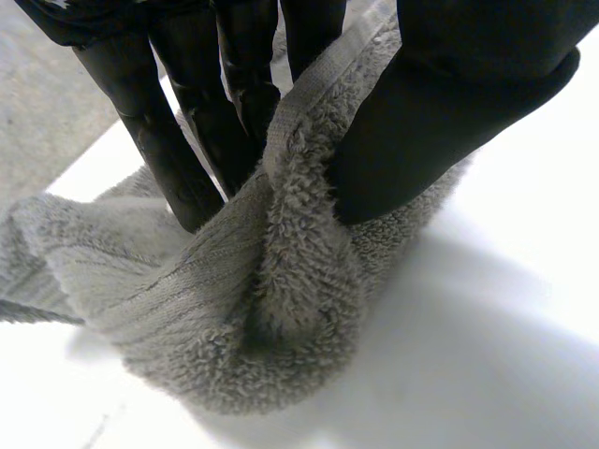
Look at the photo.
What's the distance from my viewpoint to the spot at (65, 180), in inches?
22.1
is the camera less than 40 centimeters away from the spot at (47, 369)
yes
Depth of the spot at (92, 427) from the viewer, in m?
0.159
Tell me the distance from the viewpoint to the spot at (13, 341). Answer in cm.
26.1
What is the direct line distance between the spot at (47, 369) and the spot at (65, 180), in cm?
43.9
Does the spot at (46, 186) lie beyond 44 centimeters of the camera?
yes
